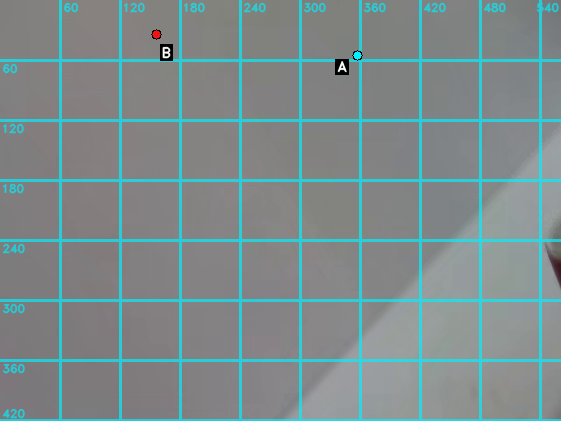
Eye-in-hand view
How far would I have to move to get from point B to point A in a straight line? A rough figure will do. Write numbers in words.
Twenty-two centimetres.

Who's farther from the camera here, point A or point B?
Point A.

